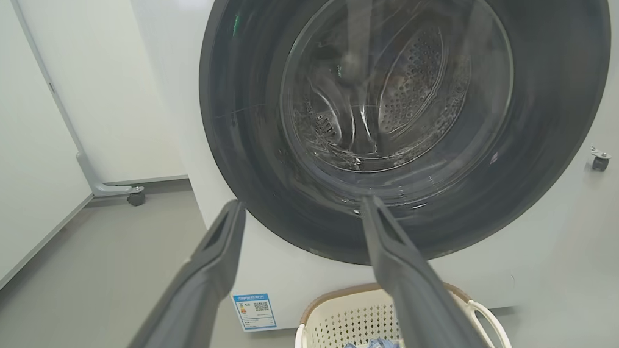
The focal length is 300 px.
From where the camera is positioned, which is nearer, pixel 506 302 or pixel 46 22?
pixel 506 302

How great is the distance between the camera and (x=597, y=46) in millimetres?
316

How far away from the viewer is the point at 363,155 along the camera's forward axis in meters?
0.45

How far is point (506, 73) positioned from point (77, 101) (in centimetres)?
113.1

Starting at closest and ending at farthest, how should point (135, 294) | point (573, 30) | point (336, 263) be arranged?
1. point (573, 30)
2. point (336, 263)
3. point (135, 294)

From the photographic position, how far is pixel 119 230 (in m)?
0.94

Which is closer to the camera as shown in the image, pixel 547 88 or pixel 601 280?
pixel 547 88

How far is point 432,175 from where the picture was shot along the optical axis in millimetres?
457

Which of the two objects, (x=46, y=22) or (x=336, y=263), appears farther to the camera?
(x=46, y=22)

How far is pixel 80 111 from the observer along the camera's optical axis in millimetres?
939

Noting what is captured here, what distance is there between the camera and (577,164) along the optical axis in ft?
1.43

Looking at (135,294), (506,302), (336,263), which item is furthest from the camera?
(135,294)

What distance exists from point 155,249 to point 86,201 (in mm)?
429

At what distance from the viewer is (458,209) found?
428 mm

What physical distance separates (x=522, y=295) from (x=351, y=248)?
1.262 ft

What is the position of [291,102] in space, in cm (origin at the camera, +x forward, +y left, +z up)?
(37.2, 2.3, 8.9)

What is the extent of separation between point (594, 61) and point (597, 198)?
2.621ft

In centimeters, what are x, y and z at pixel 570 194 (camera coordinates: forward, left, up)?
(46.2, -39.4, -3.1)

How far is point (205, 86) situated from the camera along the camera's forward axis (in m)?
0.33

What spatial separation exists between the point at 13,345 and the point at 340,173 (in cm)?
80.8

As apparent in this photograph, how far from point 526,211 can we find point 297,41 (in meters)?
0.38

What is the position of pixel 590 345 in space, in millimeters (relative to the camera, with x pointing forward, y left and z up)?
(541, -507, -310)

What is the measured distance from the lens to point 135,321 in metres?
0.64
